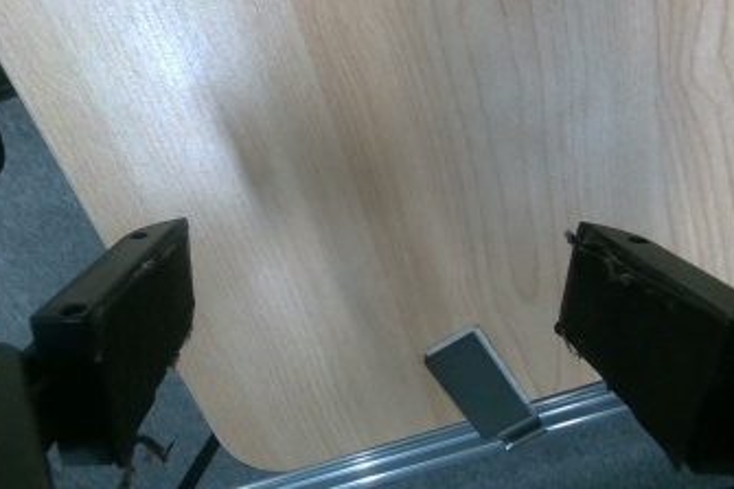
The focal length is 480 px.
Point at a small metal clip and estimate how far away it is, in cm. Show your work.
Location: (478, 384)
Opposite edges: (456, 402), (505, 369)
Size in the image = √((505 - 456)² + (402 - 369)²) = 59 px
Real size ≈ 2.1 cm
Depth = focal length × real size / size in the image = 480 × 2.1 / 59 = 17.1 cm
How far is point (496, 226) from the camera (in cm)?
15.1
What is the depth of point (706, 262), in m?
0.16
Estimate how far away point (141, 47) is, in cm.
12.8
